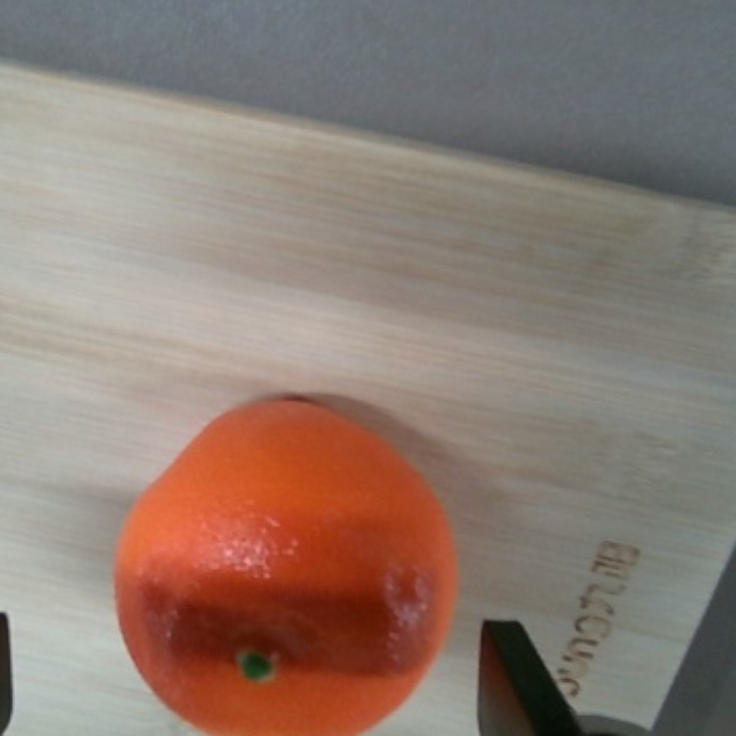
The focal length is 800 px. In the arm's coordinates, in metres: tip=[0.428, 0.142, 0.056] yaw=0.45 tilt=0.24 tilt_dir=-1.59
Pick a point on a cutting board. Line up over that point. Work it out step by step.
Cutting board: pixel (249, 313)
Spot straight below the gripper: (246, 663)
Offset right in the picture ≈ -0.005 m
Offset up in the picture ≈ 0.063 m
Picture right, in the arm's axes = (cos(yaw), sin(yaw)) = (cos(0.45), sin(0.45)) = (0.900, 0.435)
Picture up, in the arm's axes = (-sin(yaw), cos(yaw)) = (-0.435, 0.900)
Move = offset right * picture right + offset up * picture up = -0.005 * (0.900, 0.435) + 0.063 * (-0.435, 0.900) = (-0.032, 0.055) m
New position = tip + move = (0.428, 0.142) + (-0.032, 0.055) = (0.396, 0.197) m
Length of the move = sqrt((-0.032)^2 + 0.055^2) = 0.064 m
Lined up before moving (within 0.02 m)? 0.064 >= 0.02, so no
